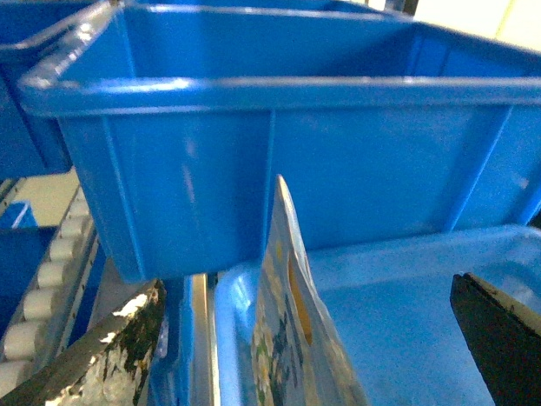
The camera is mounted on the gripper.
I'm wondering how far pixel 72,156 is from pixel 1,96.
Options: 29.9 centimeters | 54.3 centimeters | 98.4 centimeters

29.9 centimeters

I'm wondering how far pixel 267,363 is from pixel 293,154.
Options: 13.8 centimeters | 29.2 centimeters | 3.1 centimeters | 6.6 centimeters

13.8 centimeters

I'm wondering how far pixel 391,207 is from pixel 273,376.
Options: 17.9 centimeters | 45.3 centimeters | 28.5 centimeters

17.9 centimeters

Tell which is farther away: pixel 273,376 or pixel 391,207.
Options: pixel 391,207 | pixel 273,376

pixel 391,207

How far off is pixel 72,156 from whoever took this picture?
Options: 47.5 centimeters | 21.6 centimeters

21.6 centimeters

Guess how far pixel 293,154 is from the lens.
Options: 24.7 centimeters | 14.2 centimeters

24.7 centimeters

Say whether pixel 1,96 sits closer to the lens than pixel 267,363 does.
Options: No | Yes

No

